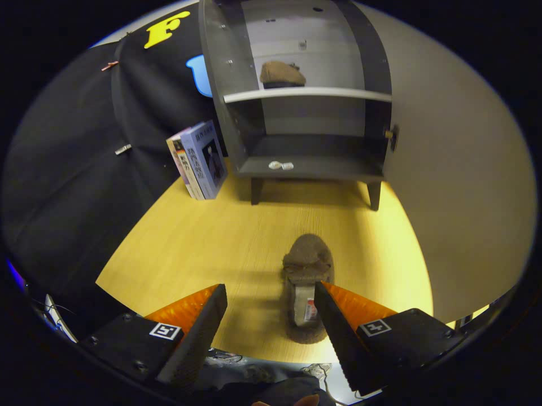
[request] Of the cabinet seen at [309, 166] and the spot at [189, 340], which lies nearer to the camera?
[reply] The spot at [189, 340]
[request] Can you tell how far the spot at [350, 263] is from the camera, in centimeters?
[reply] About 32.4cm
[request] Less than 31cm from the camera: is that where the spot at [320, 295] is? Return a boolean.
[reply] True
[request] The spot at [230, 206] — depth, in centimeters?
[reply] About 50.2cm
[request] Tell me the distance between the camera and the spot at [205, 269]. (in centimeters)
[reply] About 34.9cm
